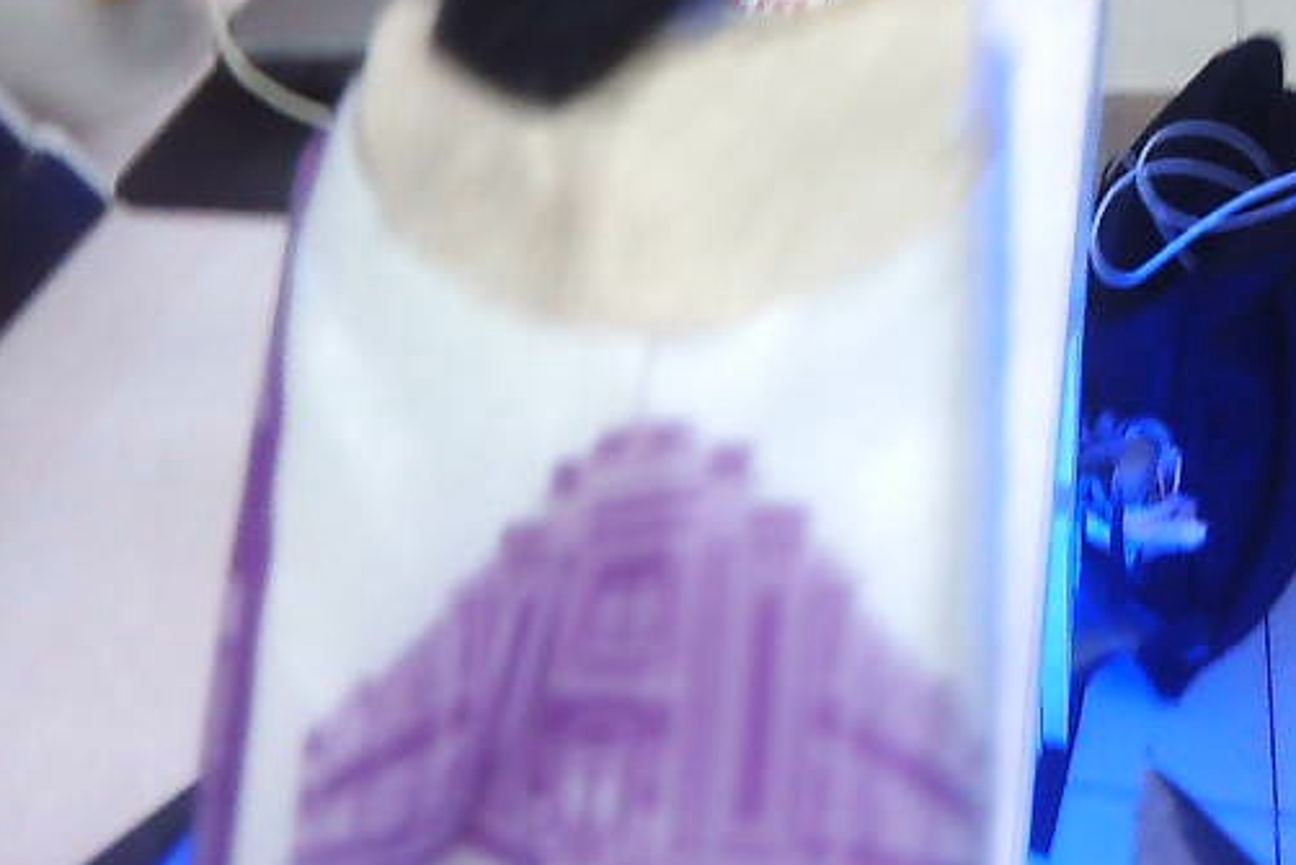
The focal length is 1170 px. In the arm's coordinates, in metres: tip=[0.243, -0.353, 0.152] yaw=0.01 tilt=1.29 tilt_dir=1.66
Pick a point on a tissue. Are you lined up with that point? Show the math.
Tissue: pixel (675, 166)
Spot straight below the gripper: (681, 808)
Offset right in the picture: about 0.012 m
Offset up in the picture: about 0.020 m
Picture right, in the arm's axes = (cos(yaw), sin(yaw)) = (cos(0.01), sin(0.01)) = (1.000, 0.010)
Picture up, in the arm's axes = (-sin(yaw), cos(yaw)) = (-0.010, 1.000)
Move = offset right * picture right + offset up * picture up = 0.012 * (1.000, 0.010) + 0.020 * (-0.010, 1.000) = (0.012, 0.020) m
Target = tip + move = (0.243, -0.353) + (0.012, 0.020) = (0.255, -0.333) m
Distance to move = sqrt(0.012^2 + 0.020^2) = 0.023 m
Lined up (within 0.02 m)? 0.023 >= 0.02, so no
